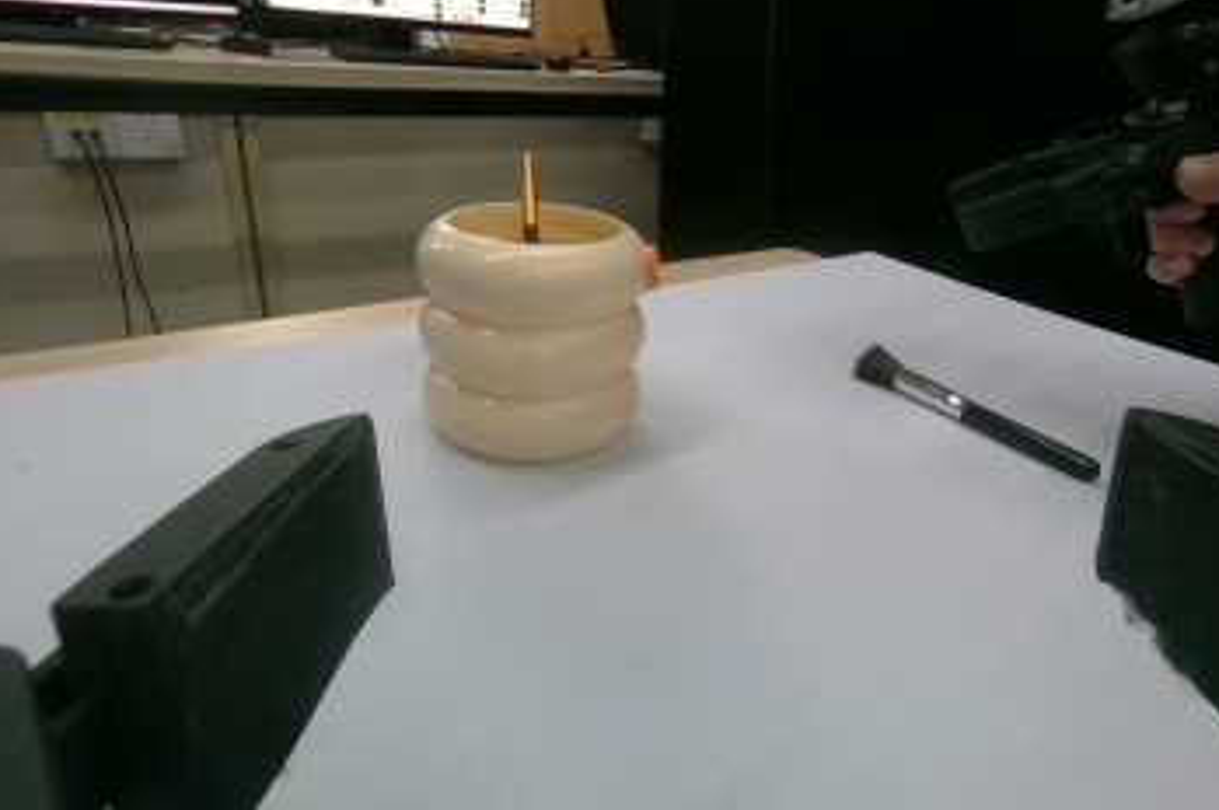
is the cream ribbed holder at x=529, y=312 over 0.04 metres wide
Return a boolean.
True
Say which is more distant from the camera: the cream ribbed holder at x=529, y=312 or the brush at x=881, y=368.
brush
